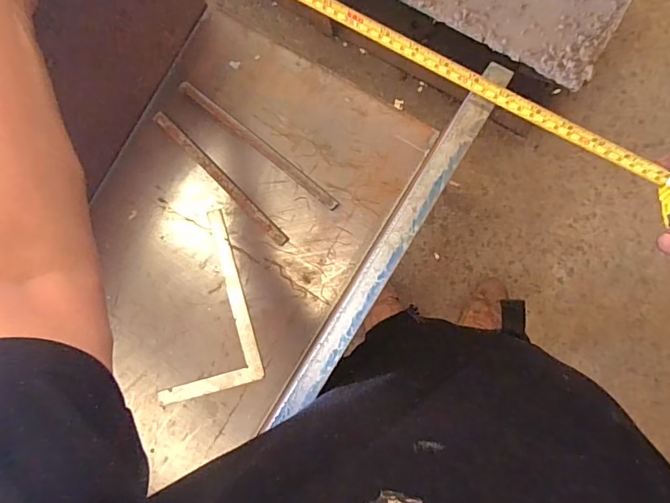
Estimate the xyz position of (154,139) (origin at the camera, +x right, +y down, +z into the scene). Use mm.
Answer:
(-243, -150, 603)

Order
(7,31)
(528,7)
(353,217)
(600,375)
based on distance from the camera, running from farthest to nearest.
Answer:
(600,375)
(528,7)
(353,217)
(7,31)

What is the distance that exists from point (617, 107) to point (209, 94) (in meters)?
1.275

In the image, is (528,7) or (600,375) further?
(600,375)

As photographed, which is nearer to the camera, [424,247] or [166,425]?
[166,425]

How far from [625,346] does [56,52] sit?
1535mm

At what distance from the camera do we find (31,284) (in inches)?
10.93

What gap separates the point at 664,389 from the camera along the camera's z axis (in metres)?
1.350

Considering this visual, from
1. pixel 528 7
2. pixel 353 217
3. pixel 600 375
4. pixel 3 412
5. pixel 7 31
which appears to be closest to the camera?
pixel 3 412

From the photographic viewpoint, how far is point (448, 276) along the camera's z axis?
1399mm

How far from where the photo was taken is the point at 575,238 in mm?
1358

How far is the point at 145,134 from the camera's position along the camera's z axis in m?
0.605

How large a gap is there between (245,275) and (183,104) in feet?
0.795

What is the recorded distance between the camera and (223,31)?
1.981 ft

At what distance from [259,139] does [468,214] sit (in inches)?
37.20

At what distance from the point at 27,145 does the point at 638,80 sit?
5.164 feet

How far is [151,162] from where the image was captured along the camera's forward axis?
610 mm

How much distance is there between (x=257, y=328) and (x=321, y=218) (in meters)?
0.166

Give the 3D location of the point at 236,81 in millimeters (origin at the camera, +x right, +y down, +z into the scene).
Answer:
(-133, -230, 604)

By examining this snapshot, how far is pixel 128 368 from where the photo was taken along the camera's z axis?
0.613 metres

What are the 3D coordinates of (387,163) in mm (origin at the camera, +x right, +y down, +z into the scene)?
(67, -114, 586)

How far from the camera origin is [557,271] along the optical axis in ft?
4.502
